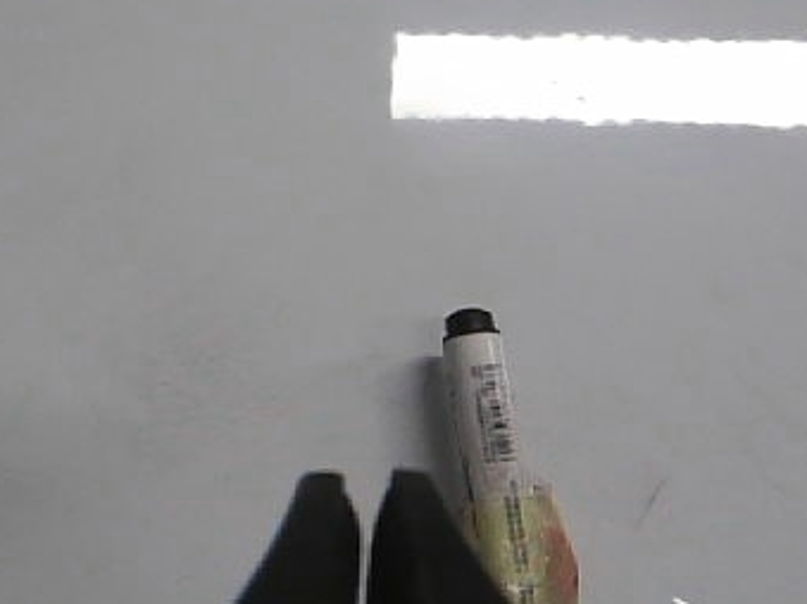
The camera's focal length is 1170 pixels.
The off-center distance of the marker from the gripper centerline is 0.039 m to the right.
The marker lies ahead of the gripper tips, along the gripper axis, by 0.153 m.
